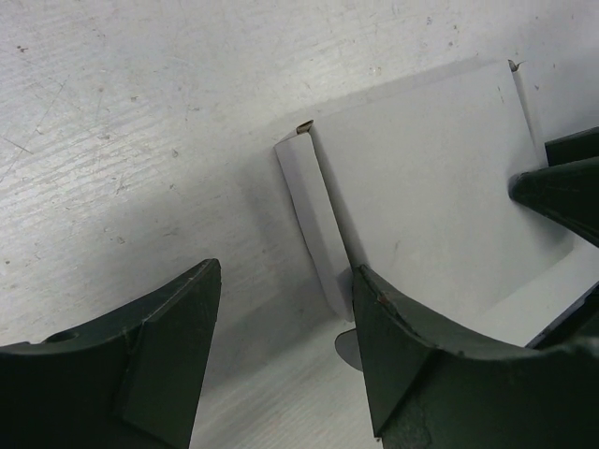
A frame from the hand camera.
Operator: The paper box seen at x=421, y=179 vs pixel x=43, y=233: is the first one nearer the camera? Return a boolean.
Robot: False
